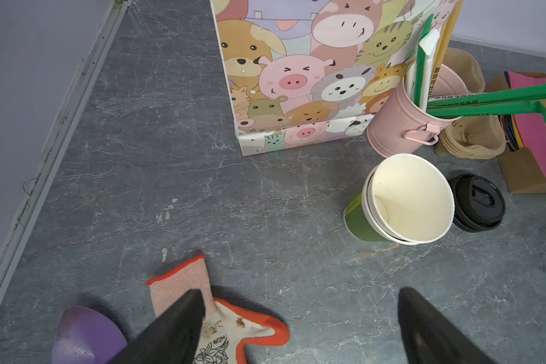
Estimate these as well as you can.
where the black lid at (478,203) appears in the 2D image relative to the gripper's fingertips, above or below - Above.
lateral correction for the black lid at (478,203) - 11.0 inches to the right.
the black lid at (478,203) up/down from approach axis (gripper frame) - 3.6 inches down.
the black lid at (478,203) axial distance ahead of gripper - 8.6 inches.
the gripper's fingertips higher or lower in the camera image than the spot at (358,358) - Higher.
